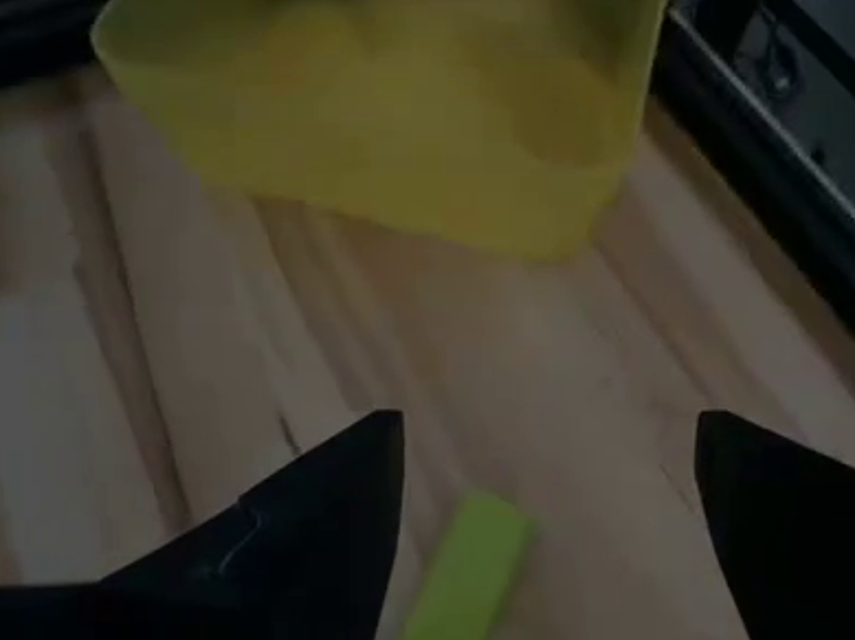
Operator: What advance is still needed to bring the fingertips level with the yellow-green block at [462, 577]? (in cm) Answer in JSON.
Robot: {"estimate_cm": 7.9}
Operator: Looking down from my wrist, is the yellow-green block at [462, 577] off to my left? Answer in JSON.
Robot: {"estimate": true}
